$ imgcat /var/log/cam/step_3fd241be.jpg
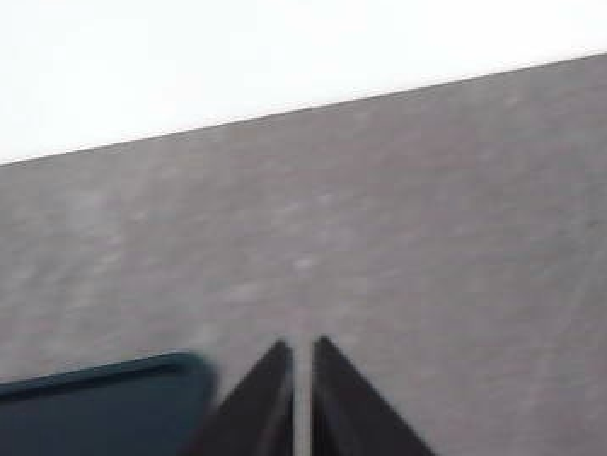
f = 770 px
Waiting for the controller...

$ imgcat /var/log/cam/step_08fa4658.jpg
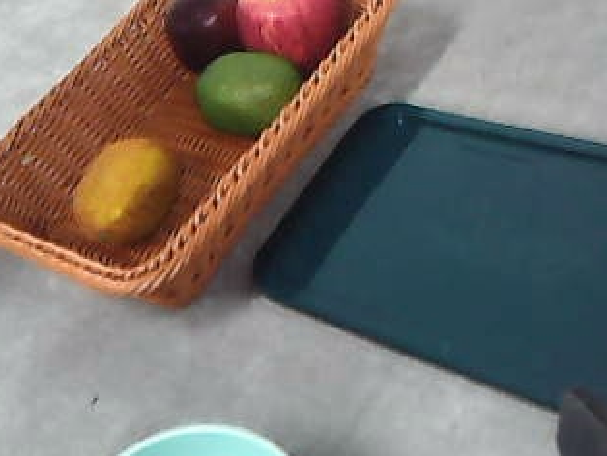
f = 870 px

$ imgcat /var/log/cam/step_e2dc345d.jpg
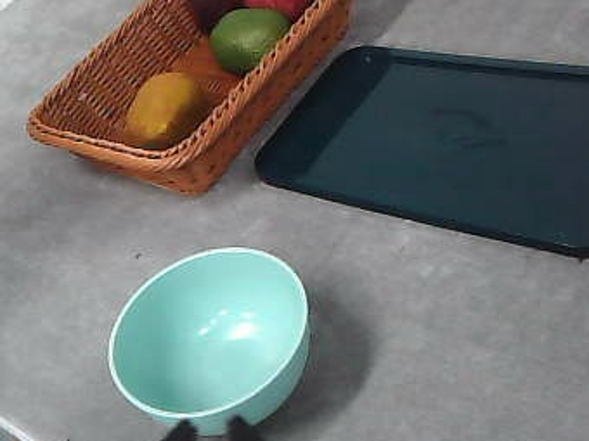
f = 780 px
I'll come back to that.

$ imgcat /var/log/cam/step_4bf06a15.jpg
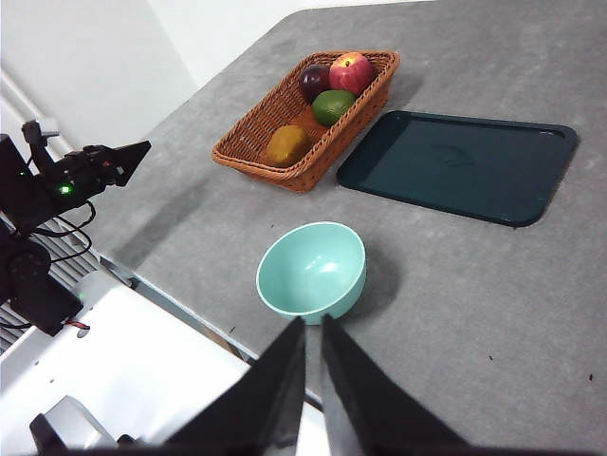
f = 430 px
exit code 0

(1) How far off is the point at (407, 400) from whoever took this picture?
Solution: The point at (407, 400) sits 0.08 meters from the camera.
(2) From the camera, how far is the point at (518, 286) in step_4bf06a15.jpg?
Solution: Seen from the camera, the point at (518, 286) in step_4bf06a15.jpg lies at a depth of 0.41 meters.
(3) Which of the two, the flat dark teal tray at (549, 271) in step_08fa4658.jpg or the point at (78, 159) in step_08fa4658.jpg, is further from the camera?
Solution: Measured from the camera, the farther of the flat dark teal tray at (549, 271) in step_08fa4658.jpg and the point at (78, 159) in step_08fa4658.jpg is the point at (78, 159) in step_08fa4658.jpg.
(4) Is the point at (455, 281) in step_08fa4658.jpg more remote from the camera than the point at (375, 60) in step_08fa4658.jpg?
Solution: No.
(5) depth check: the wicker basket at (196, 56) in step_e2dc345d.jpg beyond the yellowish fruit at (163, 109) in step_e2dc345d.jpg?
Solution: Yes.
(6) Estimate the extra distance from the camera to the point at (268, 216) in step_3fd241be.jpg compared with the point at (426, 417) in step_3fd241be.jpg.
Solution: The point at (268, 216) in step_3fd241be.jpg sits deeper in the scene than the point at (426, 417) in step_3fd241be.jpg, by 0.20 meters.
